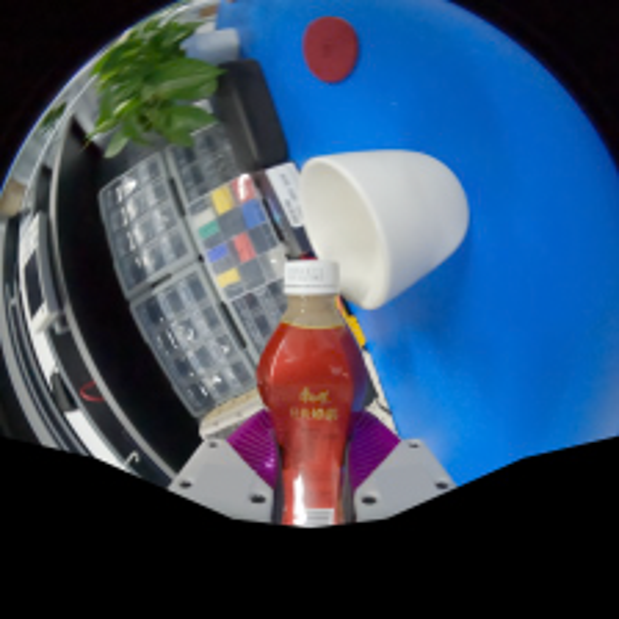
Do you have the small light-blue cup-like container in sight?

No

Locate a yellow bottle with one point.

Not found

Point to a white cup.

column 382, row 216

